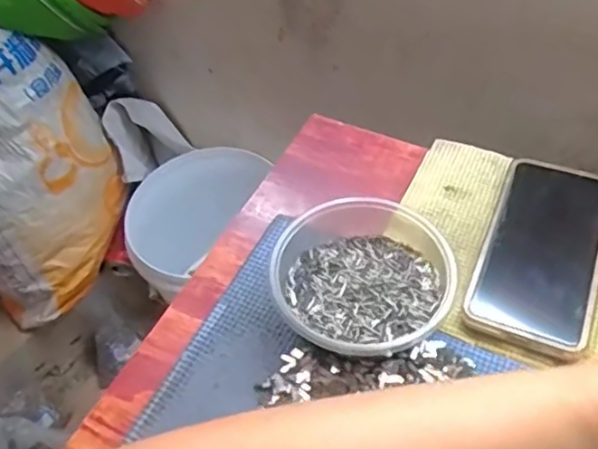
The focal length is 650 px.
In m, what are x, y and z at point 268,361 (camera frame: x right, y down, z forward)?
(-0.020, 0.089, 0.425)

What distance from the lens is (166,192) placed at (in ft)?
3.60

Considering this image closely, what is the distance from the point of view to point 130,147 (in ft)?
3.61

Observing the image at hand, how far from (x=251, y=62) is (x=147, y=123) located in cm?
24.1

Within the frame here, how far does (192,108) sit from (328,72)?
384 millimetres

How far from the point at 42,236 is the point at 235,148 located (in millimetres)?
355

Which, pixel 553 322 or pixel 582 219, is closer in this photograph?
pixel 553 322

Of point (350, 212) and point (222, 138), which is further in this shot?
point (222, 138)

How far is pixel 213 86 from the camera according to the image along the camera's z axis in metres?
1.07

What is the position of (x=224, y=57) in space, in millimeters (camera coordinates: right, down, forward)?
(-119, -267, 1022)

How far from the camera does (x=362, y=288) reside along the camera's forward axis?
0.42m

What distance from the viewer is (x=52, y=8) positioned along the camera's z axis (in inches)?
34.69

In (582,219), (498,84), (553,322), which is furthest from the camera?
(498,84)

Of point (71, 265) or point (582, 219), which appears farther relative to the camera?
point (71, 265)

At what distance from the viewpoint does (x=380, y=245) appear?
1.474 ft

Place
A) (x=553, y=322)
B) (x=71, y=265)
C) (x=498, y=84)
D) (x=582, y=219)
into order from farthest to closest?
(x=71, y=265), (x=498, y=84), (x=582, y=219), (x=553, y=322)

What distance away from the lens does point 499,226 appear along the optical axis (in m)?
0.47

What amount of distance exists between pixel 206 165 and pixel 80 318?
346 mm

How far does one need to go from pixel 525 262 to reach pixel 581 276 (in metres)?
0.04

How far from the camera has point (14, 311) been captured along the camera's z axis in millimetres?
1052

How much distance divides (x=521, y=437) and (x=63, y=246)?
2.799 ft

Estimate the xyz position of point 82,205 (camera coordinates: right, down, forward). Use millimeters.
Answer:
(-337, -29, 999)

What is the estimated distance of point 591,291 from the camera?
429 mm
